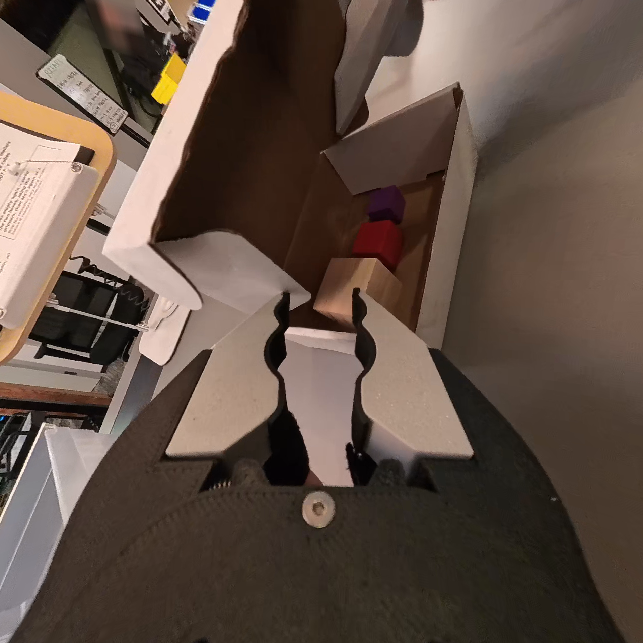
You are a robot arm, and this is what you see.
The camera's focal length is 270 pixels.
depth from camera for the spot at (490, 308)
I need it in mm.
152 millimetres

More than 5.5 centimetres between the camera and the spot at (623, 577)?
Yes

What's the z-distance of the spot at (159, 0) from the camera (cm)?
253 centimetres

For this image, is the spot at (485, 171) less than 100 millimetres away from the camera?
No

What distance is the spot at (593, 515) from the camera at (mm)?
105 millimetres

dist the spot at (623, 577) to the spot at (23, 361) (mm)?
4225 millimetres

